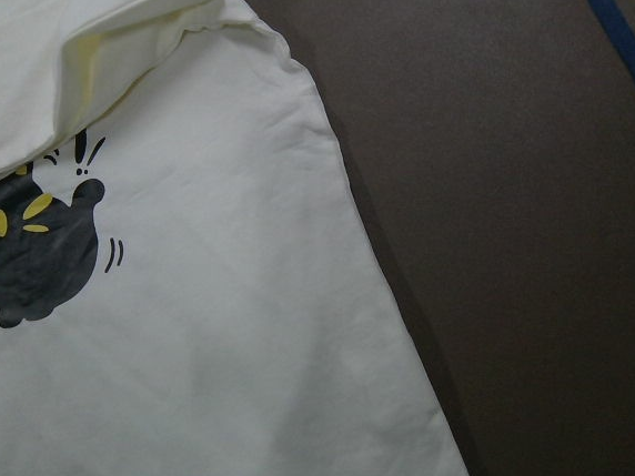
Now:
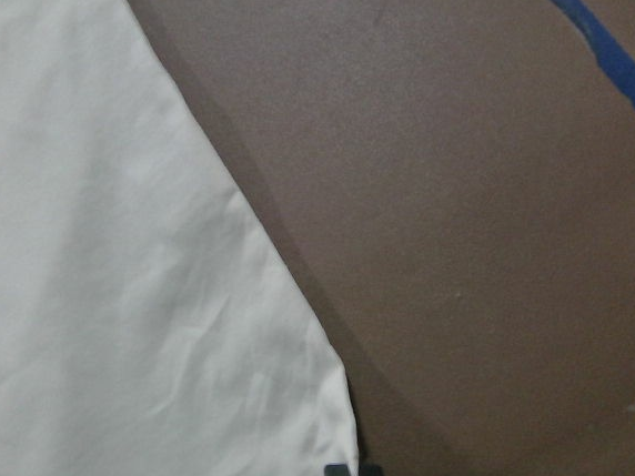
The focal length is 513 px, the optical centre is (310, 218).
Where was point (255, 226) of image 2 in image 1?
[452, 447]
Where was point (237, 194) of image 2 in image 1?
[438, 413]
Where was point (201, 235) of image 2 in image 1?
[404, 438]
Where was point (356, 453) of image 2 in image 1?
out of view
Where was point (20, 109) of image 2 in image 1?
[258, 278]
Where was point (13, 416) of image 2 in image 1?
out of view
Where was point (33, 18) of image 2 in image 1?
[271, 194]
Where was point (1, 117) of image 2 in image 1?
[242, 280]
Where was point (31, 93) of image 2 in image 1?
[268, 266]
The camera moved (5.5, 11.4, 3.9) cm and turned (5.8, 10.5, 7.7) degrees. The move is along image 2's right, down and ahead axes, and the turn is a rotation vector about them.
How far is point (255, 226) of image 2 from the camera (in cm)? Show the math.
Same point in image 1: (452, 447)
Lens distortion: small
Corrected for the turn = (452, 447) rotated by (-5.8, -10.5, -7.7) degrees = (392, 486)
Disparity in y = 486 − 226 = 260 px
Pixels from centre = 486 − 218 = 268 px
Depth = (focal length × move down − pixels from centre × move ahead) ÷ disparity = (513 × 11.4 − 268 × 3.9) ÷ 260 = (5848.2 − 1045.2) ÷ 260 = 4803 ÷ 260 = 18.5 cm
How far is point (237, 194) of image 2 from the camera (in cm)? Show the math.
Same point in image 1: (438, 413)
Lens distortion: small
Corrected for the turn = (438, 413) rotated by (-5.8, -10.5, -7.7) degrees = (373, 454)
Disparity in y = 454 − 194 = 260 px
Pixels from centre = 454 − 218 = 236 px
Depth = (focal length × move down − pixels from centre × move ahead) ÷ disparity = (513 × 11.4 − 236 × 3.9) ÷ 260 = (5848.2 − 920.4) ÷ 260 = 4927.8 ÷ 260 = 19.0 cm
